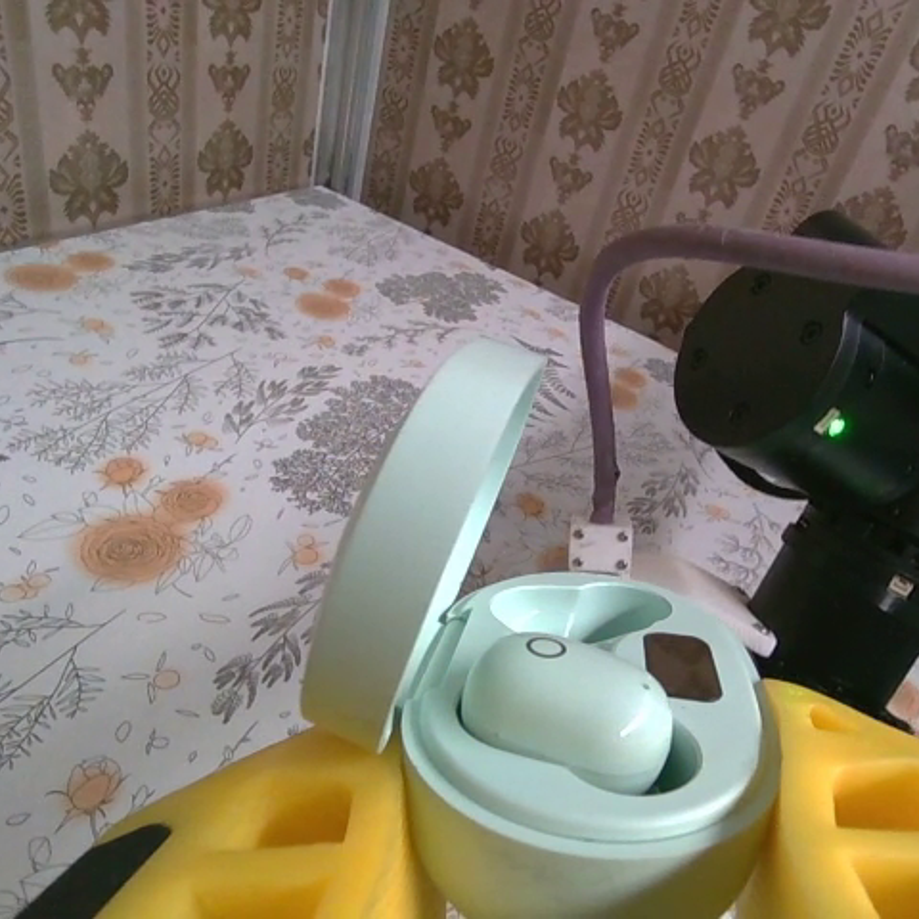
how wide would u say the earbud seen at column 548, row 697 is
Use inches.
Roughly 0.5 inches
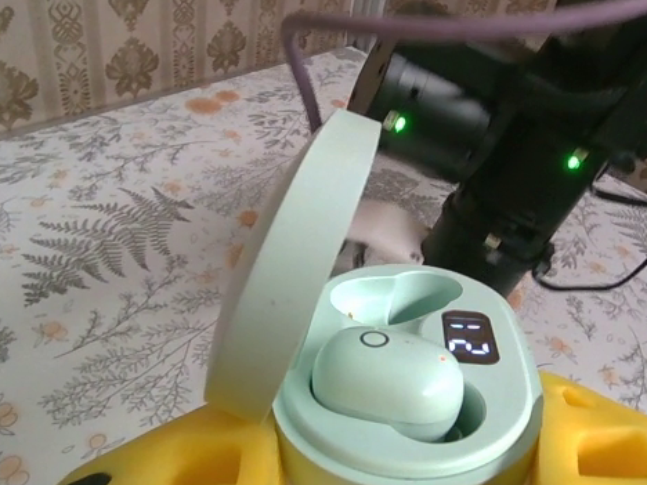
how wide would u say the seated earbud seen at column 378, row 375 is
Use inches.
Roughly 0.5 inches
